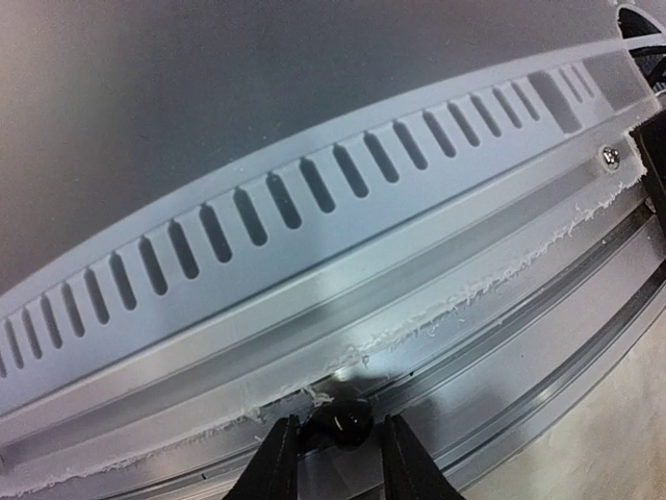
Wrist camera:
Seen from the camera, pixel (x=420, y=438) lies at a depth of 3.8 inches.
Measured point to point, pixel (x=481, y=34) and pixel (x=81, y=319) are 7.2 inches apart.
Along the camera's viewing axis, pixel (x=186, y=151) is 4.0 inches out.
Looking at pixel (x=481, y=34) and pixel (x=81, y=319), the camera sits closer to pixel (x=81, y=319).
